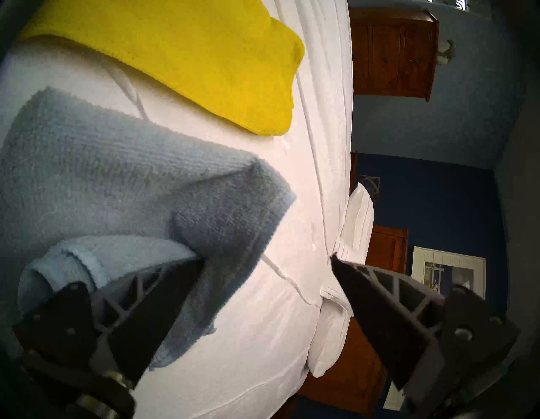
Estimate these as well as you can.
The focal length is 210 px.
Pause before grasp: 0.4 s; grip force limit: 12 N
Where along the depth axis is the spot at [417, 76], counting from the camera? 1265 millimetres
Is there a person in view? No, nobody is visible.
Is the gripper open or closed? The gripper is open.
Say whether the yellow towel at [204, 58] is located less than 79 millimetres from the camera that shot this. nope
How far is it from the spot at [434, 251] over to the yellow towel at [204, 58]? 2273 millimetres
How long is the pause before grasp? 0.4 s
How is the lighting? The room is dim, with the bed lit more brightly than the background.
